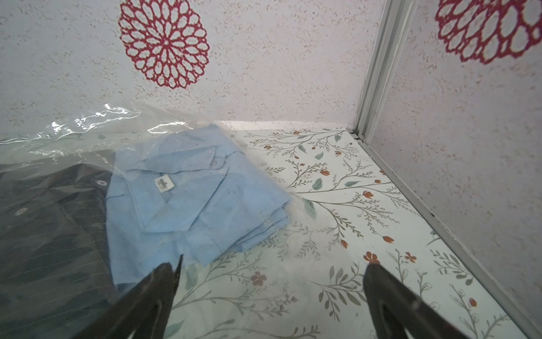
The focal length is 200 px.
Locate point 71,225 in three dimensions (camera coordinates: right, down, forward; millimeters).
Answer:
(-221, 57, 219)

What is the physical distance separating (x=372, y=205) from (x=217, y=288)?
0.229 metres

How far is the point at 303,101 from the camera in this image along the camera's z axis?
1.606 feet

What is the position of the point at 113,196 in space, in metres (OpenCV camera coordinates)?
(-0.205, 0.032, 0.259)

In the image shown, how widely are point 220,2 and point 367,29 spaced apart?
30.8 centimetres

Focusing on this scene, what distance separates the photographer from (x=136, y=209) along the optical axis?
0.250 m

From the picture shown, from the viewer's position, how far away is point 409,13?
0.366 metres

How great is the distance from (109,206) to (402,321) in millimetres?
303

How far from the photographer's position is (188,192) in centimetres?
27.2

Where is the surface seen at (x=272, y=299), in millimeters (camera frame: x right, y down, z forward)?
(1, 115, 192)

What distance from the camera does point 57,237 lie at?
8.26 inches

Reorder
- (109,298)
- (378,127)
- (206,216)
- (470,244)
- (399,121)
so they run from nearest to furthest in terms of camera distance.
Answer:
1. (109,298)
2. (206,216)
3. (470,244)
4. (399,121)
5. (378,127)

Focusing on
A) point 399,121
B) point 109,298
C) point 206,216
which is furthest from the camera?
point 399,121

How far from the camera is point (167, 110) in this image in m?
0.472

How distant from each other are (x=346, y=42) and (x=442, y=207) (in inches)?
13.85

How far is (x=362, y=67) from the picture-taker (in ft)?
1.490

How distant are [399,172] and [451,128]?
13.1 centimetres

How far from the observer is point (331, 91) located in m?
0.481

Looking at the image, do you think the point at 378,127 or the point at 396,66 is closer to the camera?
the point at 396,66

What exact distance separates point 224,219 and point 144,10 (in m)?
0.407

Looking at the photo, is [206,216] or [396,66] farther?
[396,66]

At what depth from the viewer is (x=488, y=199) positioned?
0.266 meters

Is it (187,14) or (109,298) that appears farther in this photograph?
(187,14)
